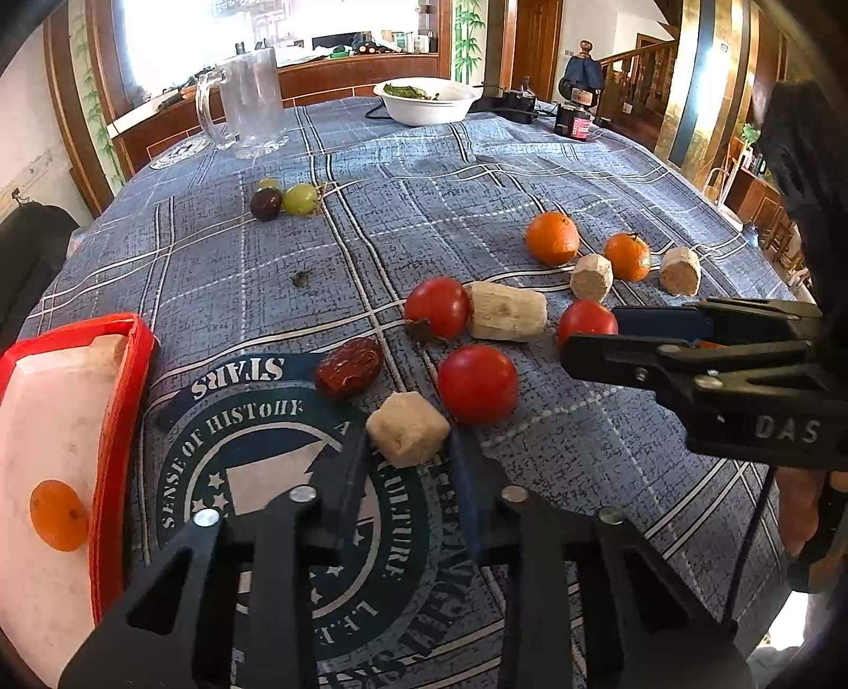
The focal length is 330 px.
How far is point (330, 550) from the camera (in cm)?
6.3
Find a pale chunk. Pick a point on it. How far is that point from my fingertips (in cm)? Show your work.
Where the fingertips would meet: at (407, 432), depth ~ 13.1 cm
Pale chunk: at (406, 428), depth ~ 10.7 cm
Ahead = object depth - fingertip depth = 10.7 - 13.1 = -2.4 cm
Right of the fingertips ~ 0.0 cm
Down from the fingertips ~ -0.8 cm
Total distance = sqrt(ahead**2 + right**2 + down**2) = sqrt((-2.4)**2 + 0.0**2 + (-0.8)**2) = 2.5 cm
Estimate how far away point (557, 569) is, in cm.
5.0
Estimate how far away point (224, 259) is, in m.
0.200
